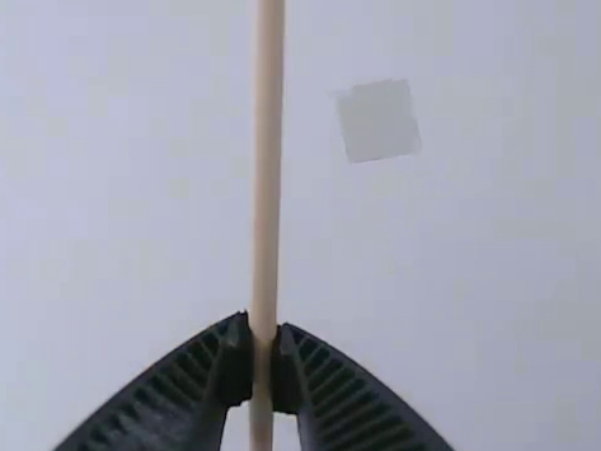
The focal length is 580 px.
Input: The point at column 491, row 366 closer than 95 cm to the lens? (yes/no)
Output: yes
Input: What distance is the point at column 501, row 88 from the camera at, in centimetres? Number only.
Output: 41
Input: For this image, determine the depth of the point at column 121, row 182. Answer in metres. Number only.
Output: 0.48
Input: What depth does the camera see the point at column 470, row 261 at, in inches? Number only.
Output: 17
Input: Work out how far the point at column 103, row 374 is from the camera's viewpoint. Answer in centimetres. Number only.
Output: 52
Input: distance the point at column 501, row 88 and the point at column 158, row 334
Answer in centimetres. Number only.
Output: 34
